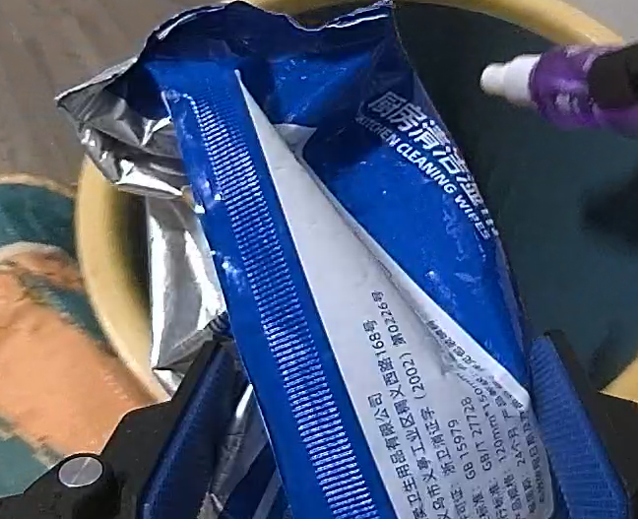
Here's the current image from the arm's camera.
Prompt: Find the difference in distance from the camera, the spot at (35, 71) versus the spot at (621, 161). Report lengths in centimetres.
Response: About 40.0 centimeters.

Prompt: Give an estimate of the distance between the spot at (346, 85) and the spot at (143, 248). Report lengths in centimetres.
Response: About 11.6 centimeters.

Prompt: Tell me the distance from the viewpoint to the spot at (493, 53). Report lengths in centimetres.
Response: About 30.1 centimeters.

Prompt: If I'm looking through this camera, how far away is the spot at (143, 248) in centimetres?
Response: About 22.4 centimeters.

Prompt: What depth would a depth sensor at the camera report for the spot at (287, 206) in centimetres?
Response: About 11.5 centimeters.

Prompt: need distance the spot at (493, 53) to the spot at (356, 469)
Report lengths in centimetres.
Response: About 26.5 centimeters.

